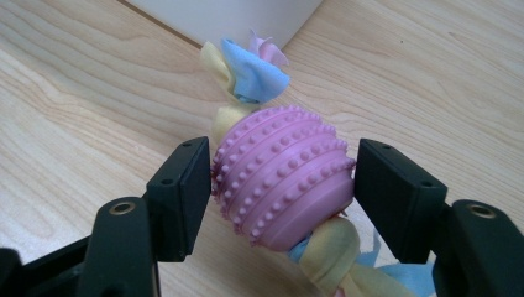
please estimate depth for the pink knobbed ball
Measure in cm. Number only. 8.8
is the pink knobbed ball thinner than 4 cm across nope
